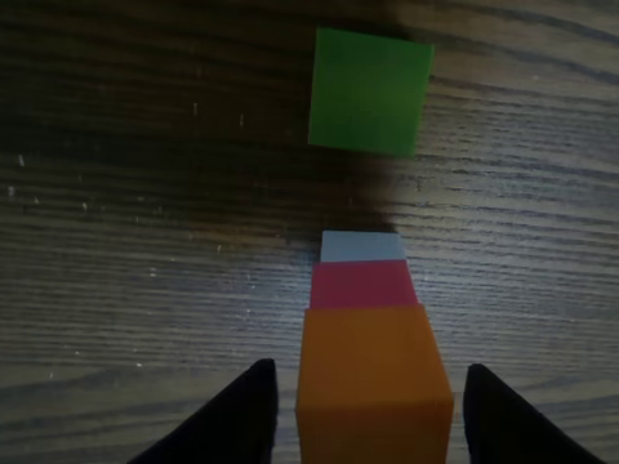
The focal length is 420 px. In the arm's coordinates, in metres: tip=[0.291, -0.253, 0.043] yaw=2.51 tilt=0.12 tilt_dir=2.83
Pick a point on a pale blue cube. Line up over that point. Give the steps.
Pale blue cube: at (363, 248)
Going straight down, the gripper lands at: (352, 271)
Gap right in the picture ≈ 0.002 m
Gap up in the picture ≈ 0.014 m
Picture right, in the arm's axes = (cos(yaw), sin(yaw)) = (cos(2.51), sin(2.51)) = (-0.807, 0.590)
Picture up, in the arm's axes = (-sin(yaw), cos(yaw)) = (-0.590, -0.807)
Move = gap right × picture right + gap up × picture up = 0.002 × (-0.807, 0.590) + 0.014 × (-0.590, -0.807) = (-0.010, -0.010) m
Goal = tip + move = (0.291, -0.253) + (-0.010, -0.010) = (0.281, -0.263) m
Distance to move = √((-0.010)² + (-0.010)²) = 0.014 m
Already lined up (within 0.02 m)? 0.014 < 0.02, so yes
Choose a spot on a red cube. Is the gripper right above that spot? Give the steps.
Red cube: at (363, 284)
Going straight down, the gripper lands at: (352, 271)
Gap right in the picture ≈ 0.000 m
Gap up in the picture ≈ 0.019 m, ignoring height (the point only appears below the landing spot because of the viewpoint)
Picture right, in the arm's axes = (cos(yaw), sin(yaw)) = (cos(2.51), sin(2.51)) = (-0.807, 0.590)
Picture up, in the arm's axes = (-sin(yaw), cos(yaw)) = (-0.590, -0.807)
Move = gap right × picture right + gap up × picture up = 0.000 × (-0.807, 0.590) + 0.019 × (-0.590, -0.807) = (-0.011, -0.015) m
Goal = tip + move = (0.291, -0.253) + (-0.011, -0.015) = (0.280, -0.268) m
Distance to move = √((-0.011)² + (-0.015)²) = 0.019 m
Lined up (within 0.02 m)? 0.019 < 0.02, so yes
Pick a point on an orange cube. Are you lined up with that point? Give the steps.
Orange cube: at (374, 386)
Going straight down, the gripper lands at: (352, 271)
Gap right in the picture ≈ -0.001 m
Gap up in the picture ≈ 0.018 m, ignoring height (the point only appears below the landing spot because of the viewpoint)
Picture right, in the arm's axes = (cos(yaw), sin(yaw)) = (cos(2.51), sin(2.51)) = (-0.807, 0.590)
Picture up, in the arm's axes = (-sin(yaw), cos(yaw)) = (-0.590, -0.807)
Move = gap right × picture right + gap up × picture up = -0.001 × (-0.807, 0.590) + 0.018 × (-0.590, -0.807) = (-0.010, -0.015) m
Goal = tip + move = (0.291, -0.253) + (-0.010, -0.015) = (0.281, -0.268) m
Distance to move = √((-0.010)² + (-0.015)²) = 0.018 m
Lined up (within 0.02 m)? 0.018 < 0.02, so yes
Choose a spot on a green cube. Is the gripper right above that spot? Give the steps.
Green cube: at (370, 92)
Going straight down, the gripper lands at: (352, 271)
Gap right in the picture ≈ 0.001 m
Gap up in the picture ≈ 0.063 m
Picture right, in the arm's axes = (cos(yaw), sin(yaw)) = (cos(2.51), sin(2.51)) = (-0.807, 0.590)
Picture up, in the arm's axes = (-sin(yaw), cos(yaw)) = (-0.590, -0.807)
Move = gap right × picture right + gap up × picture up = 0.001 × (-0.807, 0.590) + 0.063 × (-0.590, -0.807) = (-0.038, -0.050) m
Goal = tip + move = (0.291, -0.253) + (-0.038, -0.050) = (0.253, -0.303) m
Distance to move = √((-0.038)² + (-0.050)²) = 0.063 m
Lined up (within 0.02 m)? 0.063 ≥ 0.02, so no
